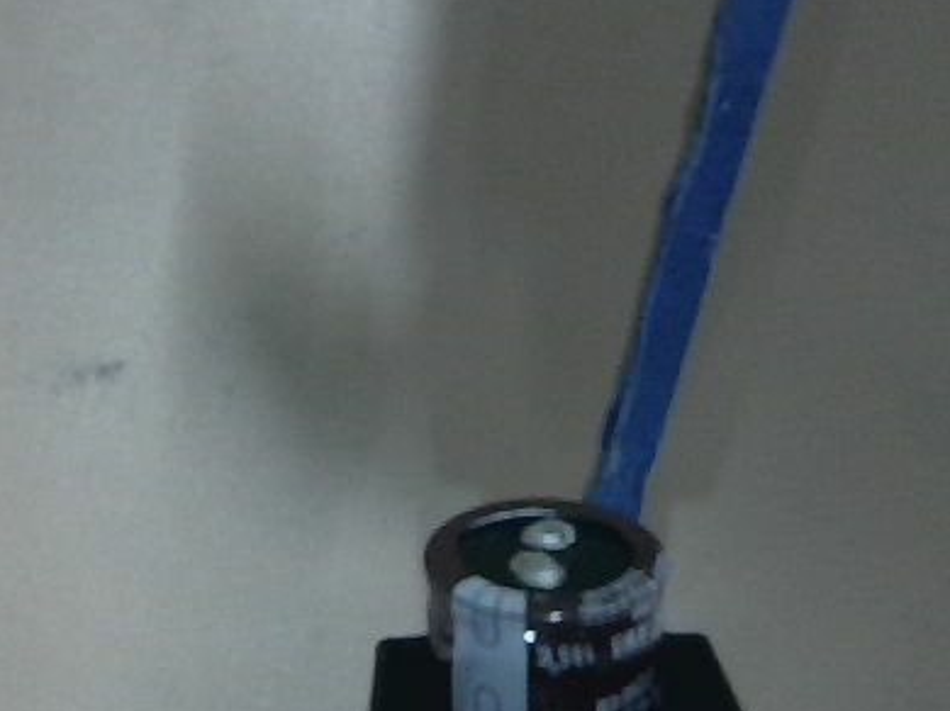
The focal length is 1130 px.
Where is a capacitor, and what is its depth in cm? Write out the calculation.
Location: (546, 588)
Opposite edges: (451, 690), (658, 690)
Apparent size = 658 - 451 = 207 px
True size ≈ 2.4 cm
Depth = focal length · true size / apparent size = 1130 · 2.4 / 207 = 13.1 cm
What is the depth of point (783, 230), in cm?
16.6
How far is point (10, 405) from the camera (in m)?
0.183
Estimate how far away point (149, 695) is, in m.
0.202
